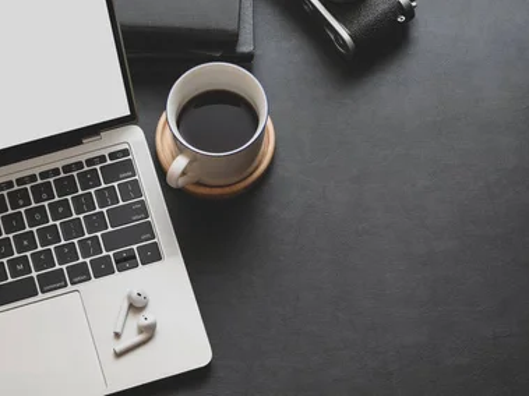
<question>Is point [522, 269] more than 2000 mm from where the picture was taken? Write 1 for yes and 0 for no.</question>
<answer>0</answer>
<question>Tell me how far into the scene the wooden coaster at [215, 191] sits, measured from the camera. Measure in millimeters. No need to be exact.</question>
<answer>Depth: 1174 mm.</answer>
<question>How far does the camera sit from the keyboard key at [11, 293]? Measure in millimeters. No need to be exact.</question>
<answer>The camera is 1136 mm from the keyboard key at [11, 293].</answer>
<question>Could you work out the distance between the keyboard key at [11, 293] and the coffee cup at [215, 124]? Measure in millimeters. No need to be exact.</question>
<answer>approx 213 mm</answer>
